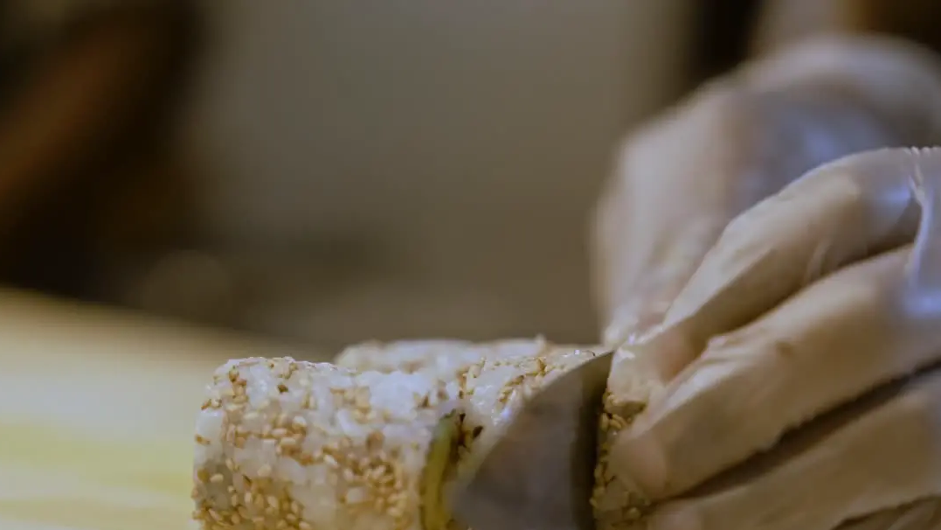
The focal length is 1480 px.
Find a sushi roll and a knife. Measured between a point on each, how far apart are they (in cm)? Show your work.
Sushi roll: at (357, 442), depth ≈ 32.2 cm
Knife: at (540, 473), depth ≈ 31.0 cm
Difference in the image plane ≈ 4.0 cm
Depth difference = 32.2 − 31.0 = 1.2 cm
Distance = √(difference in the image plane² + depth difference²) = √(4.0² + 1.2²) = 4.2 cm
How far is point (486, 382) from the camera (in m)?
0.328
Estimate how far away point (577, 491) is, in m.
0.318
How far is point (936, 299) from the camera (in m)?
0.307
